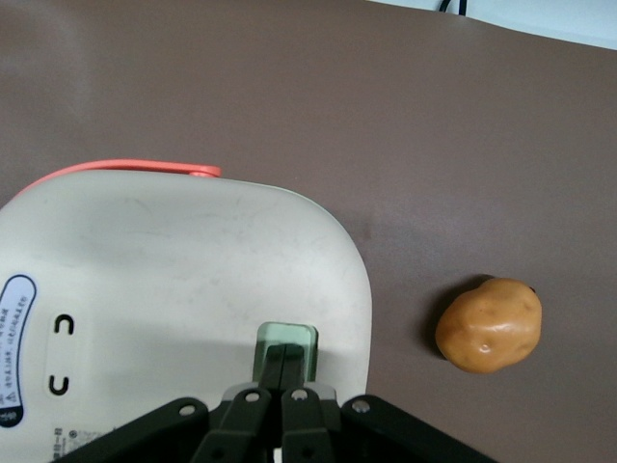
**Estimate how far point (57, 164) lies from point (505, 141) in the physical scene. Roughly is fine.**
41 cm

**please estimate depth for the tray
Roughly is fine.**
I can't find the tray in this picture.

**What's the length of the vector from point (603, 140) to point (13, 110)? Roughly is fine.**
55 cm

